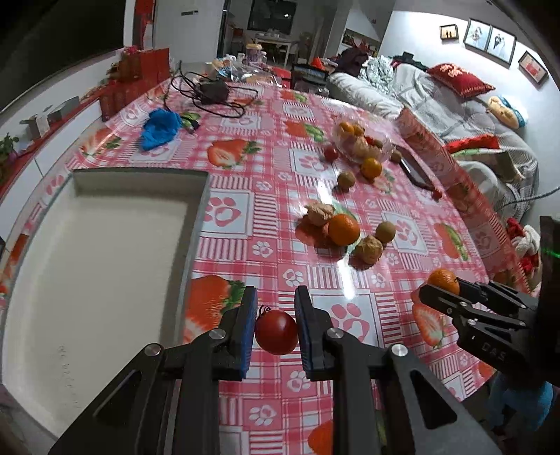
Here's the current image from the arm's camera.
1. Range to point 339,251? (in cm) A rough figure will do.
22 cm
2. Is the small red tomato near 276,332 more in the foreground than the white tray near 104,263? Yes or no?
yes
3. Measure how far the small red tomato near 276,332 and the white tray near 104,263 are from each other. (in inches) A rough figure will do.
7 in
